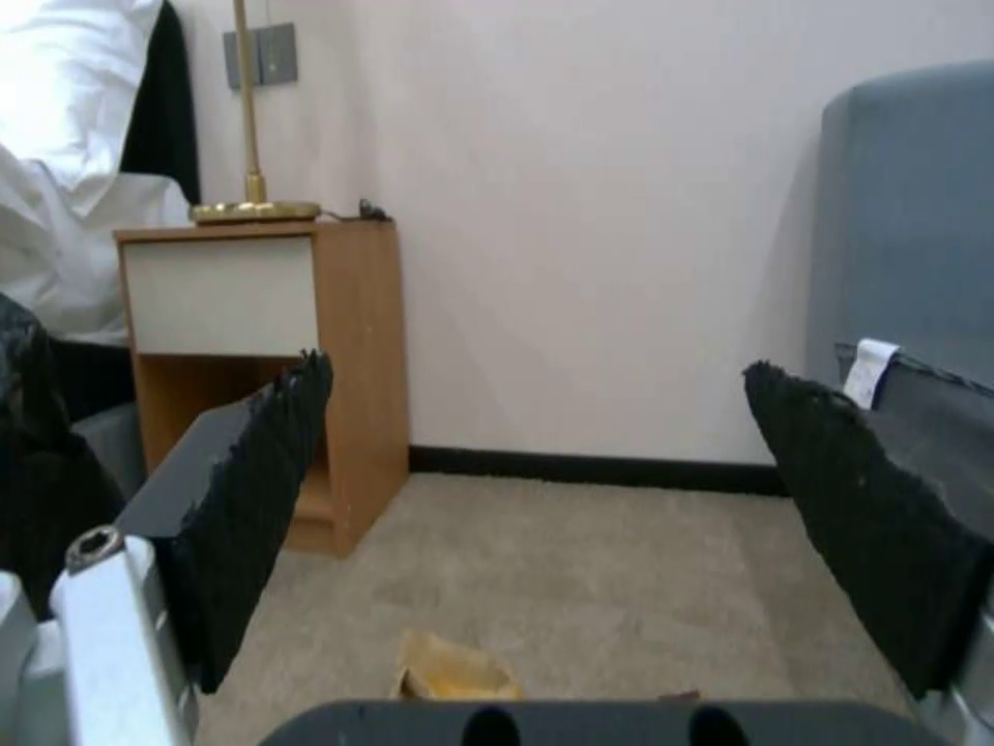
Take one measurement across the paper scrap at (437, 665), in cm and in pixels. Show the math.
Real span ≈ 13.7 cm
Endpoints: (398, 663), (509, 671)
Span in pixels = √((509 − 398)² + (671 − 663)²) = 111 px
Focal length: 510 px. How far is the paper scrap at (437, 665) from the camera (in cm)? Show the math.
Depth = focal length × real span / span in pixels = 510 × 13.7 / 111 = 62.9 cm
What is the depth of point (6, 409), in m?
0.21
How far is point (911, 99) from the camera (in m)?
0.75
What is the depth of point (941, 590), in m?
0.07
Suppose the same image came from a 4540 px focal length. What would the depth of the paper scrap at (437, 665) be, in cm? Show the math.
Depth = focal length × real span / span in pixels = 4540 × 13.7 / 111 = 560.3 cm
